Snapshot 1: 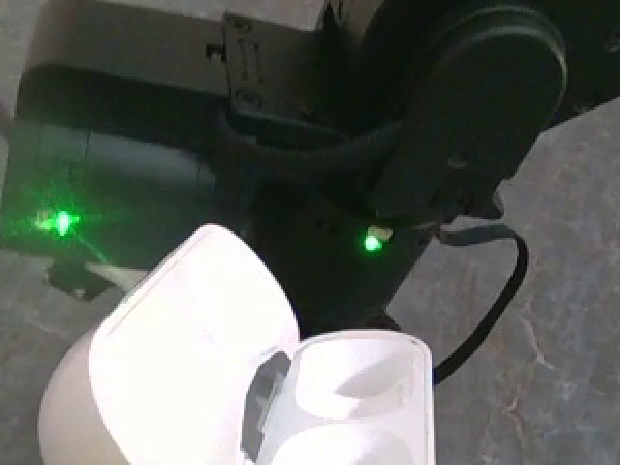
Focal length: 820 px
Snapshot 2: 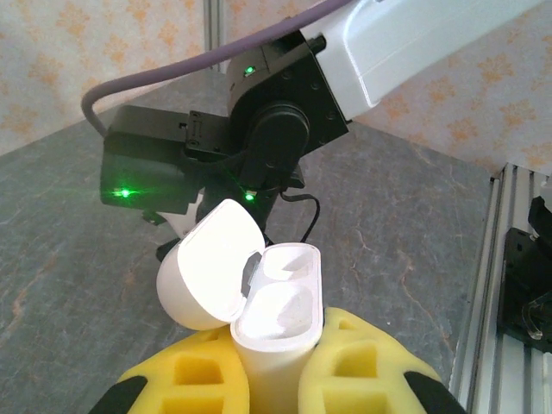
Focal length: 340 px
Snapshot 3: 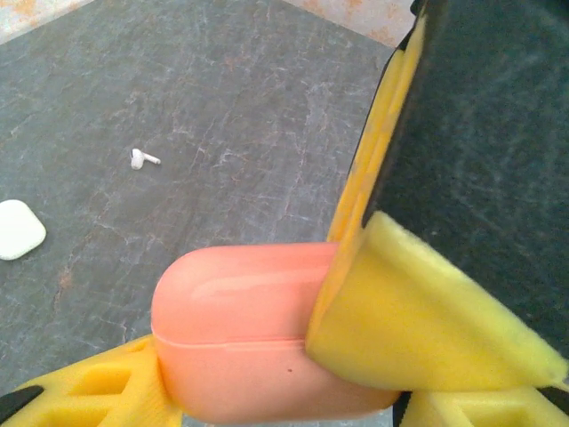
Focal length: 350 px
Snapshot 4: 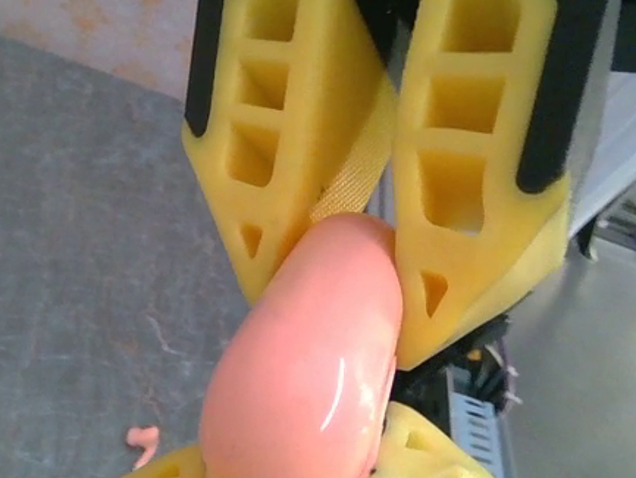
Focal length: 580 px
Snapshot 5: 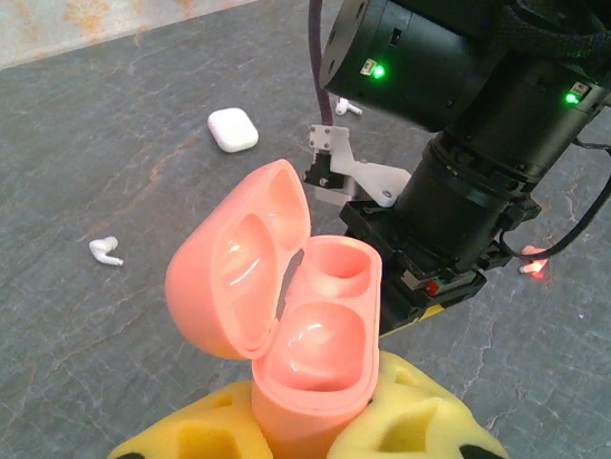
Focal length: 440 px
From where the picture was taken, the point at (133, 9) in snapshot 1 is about 0.22 m away.
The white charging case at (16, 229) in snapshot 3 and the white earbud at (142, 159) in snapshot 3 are 0.14 m apart.
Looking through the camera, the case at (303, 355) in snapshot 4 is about 0.07 m away.
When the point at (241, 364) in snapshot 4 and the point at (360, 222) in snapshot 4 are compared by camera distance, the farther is the point at (360, 222) in snapshot 4.
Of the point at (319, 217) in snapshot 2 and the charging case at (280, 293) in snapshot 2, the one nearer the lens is the charging case at (280, 293) in snapshot 2.
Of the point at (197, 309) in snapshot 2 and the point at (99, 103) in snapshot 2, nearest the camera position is the point at (197, 309) in snapshot 2.
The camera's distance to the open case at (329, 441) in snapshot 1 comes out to 0.09 m.
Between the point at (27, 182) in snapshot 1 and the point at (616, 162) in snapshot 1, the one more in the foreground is the point at (27, 182) in snapshot 1.
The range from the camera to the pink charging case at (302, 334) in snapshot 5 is 0.08 m.
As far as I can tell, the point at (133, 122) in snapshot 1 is 0.20 m from the camera.
